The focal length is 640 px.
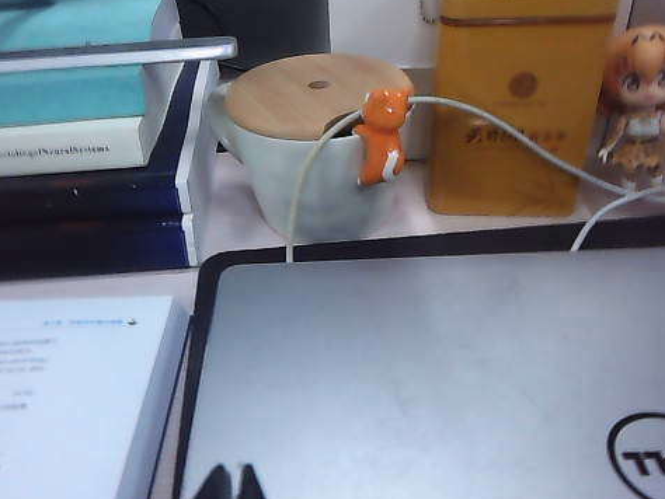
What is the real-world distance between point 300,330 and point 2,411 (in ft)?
0.411

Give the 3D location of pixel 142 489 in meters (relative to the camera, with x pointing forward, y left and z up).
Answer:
(0.237, 0.070, -0.089)

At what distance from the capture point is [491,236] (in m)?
0.358

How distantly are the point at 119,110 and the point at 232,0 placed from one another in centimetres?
23.3

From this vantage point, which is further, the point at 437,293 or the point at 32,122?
the point at 32,122

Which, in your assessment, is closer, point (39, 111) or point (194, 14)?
point (39, 111)

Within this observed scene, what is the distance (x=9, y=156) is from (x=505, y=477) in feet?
0.953

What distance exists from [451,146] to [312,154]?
8.9 centimetres

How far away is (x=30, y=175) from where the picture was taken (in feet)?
1.125

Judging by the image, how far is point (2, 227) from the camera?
33.7 centimetres

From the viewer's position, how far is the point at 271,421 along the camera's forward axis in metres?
0.237

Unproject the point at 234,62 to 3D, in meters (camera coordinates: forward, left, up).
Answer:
(0.553, 0.086, 0.165)

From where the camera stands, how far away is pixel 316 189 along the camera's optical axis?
13.02 inches

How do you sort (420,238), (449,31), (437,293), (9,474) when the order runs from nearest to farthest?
(9,474) → (437,293) → (449,31) → (420,238)

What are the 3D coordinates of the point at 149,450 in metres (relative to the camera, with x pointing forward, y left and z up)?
(0.250, 0.071, -0.078)

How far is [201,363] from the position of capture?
0.932 ft

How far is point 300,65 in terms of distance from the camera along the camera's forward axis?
1.207 feet

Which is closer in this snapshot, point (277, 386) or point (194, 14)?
point (277, 386)

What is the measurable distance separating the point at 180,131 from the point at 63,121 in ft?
0.222

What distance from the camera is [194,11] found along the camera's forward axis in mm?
524

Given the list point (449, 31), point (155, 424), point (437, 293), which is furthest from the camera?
point (449, 31)

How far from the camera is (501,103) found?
33.7cm

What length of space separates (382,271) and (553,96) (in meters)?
0.131
